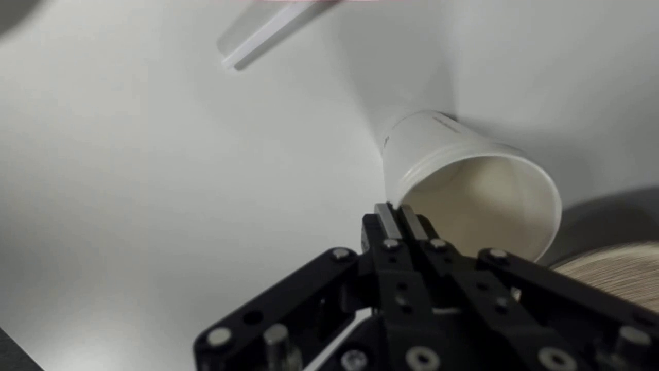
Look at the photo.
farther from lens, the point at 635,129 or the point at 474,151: point at 635,129
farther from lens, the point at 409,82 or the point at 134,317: point at 134,317
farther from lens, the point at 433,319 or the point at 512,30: point at 512,30
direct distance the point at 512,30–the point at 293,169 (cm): 16.5
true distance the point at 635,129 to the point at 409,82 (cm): 16.1
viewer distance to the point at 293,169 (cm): 25.7
